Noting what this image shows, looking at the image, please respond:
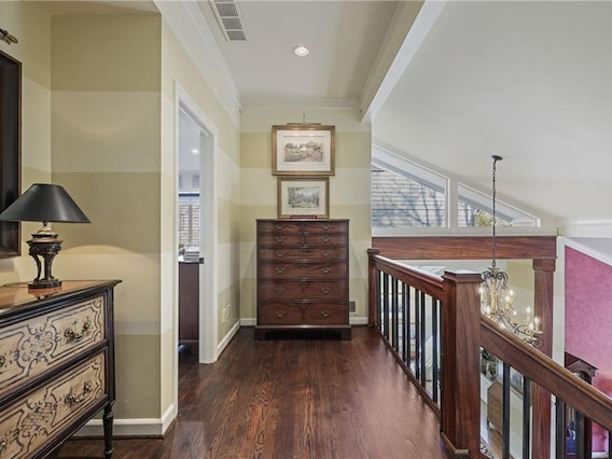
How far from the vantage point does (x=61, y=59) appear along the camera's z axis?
1968mm

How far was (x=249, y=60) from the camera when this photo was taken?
3277mm

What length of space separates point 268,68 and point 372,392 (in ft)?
9.77

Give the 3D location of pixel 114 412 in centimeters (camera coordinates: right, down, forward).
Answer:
(-106, 101, 197)

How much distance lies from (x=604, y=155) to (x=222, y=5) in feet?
11.9

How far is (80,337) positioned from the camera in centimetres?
157

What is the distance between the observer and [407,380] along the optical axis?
2654mm

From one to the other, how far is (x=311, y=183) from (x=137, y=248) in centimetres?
259

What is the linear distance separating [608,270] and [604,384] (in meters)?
1.77

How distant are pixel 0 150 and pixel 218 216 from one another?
5.66 ft

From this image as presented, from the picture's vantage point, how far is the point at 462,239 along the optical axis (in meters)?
5.33

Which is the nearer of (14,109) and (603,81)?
(14,109)

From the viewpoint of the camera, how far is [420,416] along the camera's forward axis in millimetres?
2140

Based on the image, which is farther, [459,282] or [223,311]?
[223,311]

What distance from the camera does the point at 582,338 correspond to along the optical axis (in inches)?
213

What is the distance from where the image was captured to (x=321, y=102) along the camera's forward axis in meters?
4.22

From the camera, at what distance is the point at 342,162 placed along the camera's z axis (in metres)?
4.26

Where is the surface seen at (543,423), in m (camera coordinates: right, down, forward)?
(3.09, 2.53, 4.55)

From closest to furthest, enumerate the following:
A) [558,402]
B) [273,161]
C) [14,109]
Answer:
[558,402] → [14,109] → [273,161]

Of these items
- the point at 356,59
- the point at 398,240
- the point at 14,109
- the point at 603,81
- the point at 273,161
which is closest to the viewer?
the point at 14,109

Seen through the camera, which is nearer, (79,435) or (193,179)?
(79,435)

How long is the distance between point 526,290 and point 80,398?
6693mm

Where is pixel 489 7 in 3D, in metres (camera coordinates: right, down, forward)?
(1.18, -1.42, 2.25)
